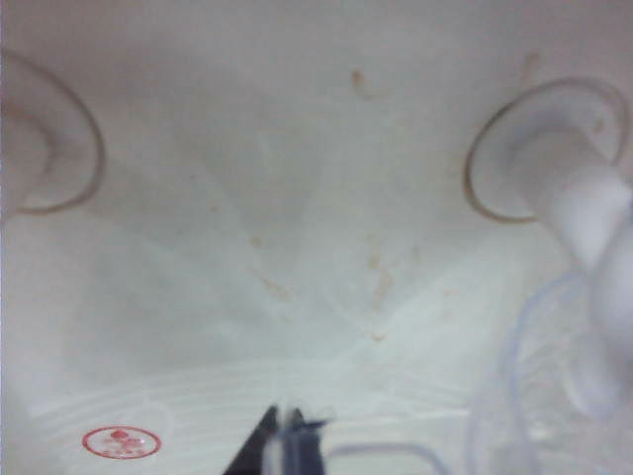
Measured in 3D, the distance from the point at x=64, y=126 to the point at x=213, y=19 is 32 mm.
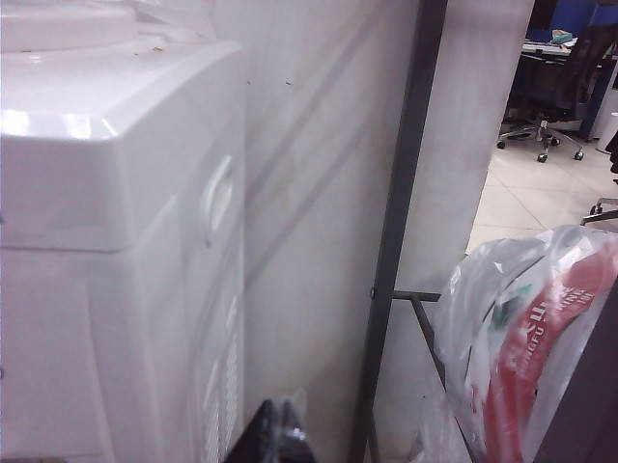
Measured in 3D, the distance from the point at x=8, y=285 to the point at x=327, y=399 is 523 mm.
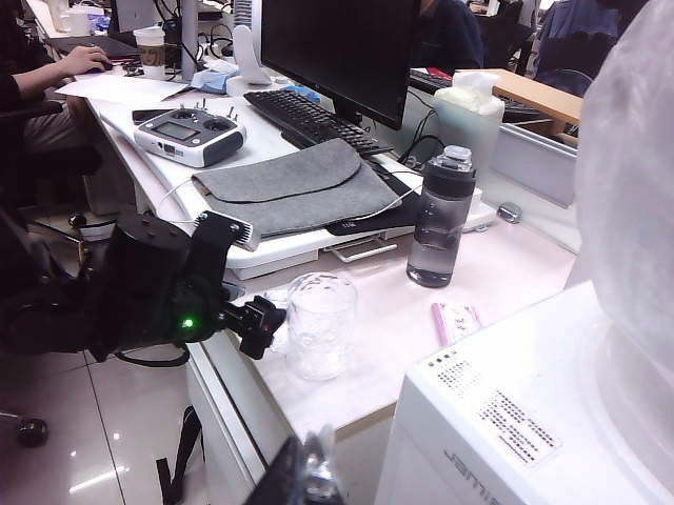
Measured in 3D, the distance from the point at x=189, y=450 to the point at x=4, y=397 is 651 mm.
